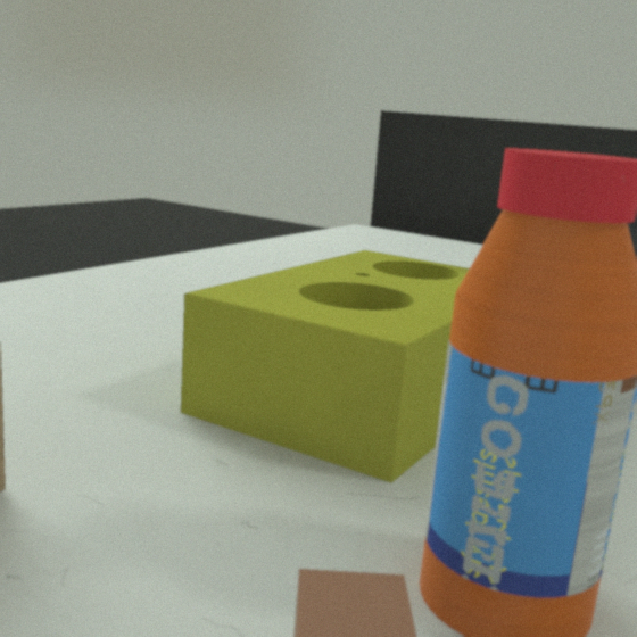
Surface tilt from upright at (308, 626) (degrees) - 90 deg
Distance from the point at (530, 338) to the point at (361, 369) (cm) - 10.0 centimeters
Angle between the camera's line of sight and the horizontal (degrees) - 15 deg
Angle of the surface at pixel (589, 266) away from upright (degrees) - 22 deg
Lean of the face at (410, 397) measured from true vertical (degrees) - 0 deg
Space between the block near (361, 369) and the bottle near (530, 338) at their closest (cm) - 4.2 centimeters
